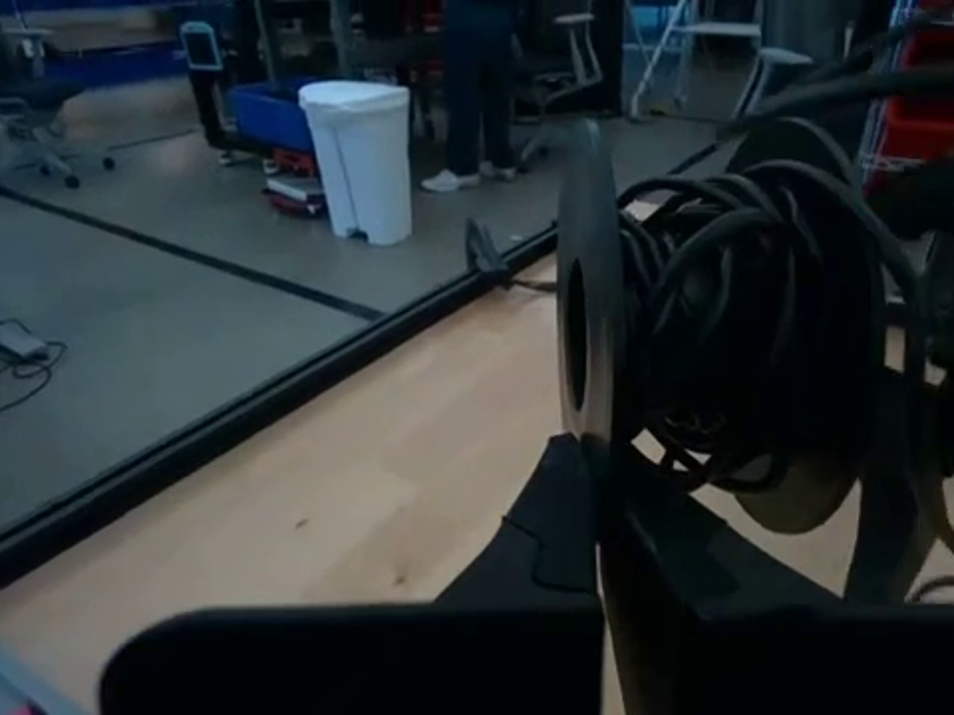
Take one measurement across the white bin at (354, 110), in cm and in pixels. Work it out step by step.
Physical size: about 38.3 cm
Edges: (318, 164), (407, 162)
Size in the image = sqrt((407 - 318)^2 + (164 - 162)^2) = 89 px
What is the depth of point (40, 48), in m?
3.870
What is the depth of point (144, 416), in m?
1.767
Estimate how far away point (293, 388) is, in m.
0.439
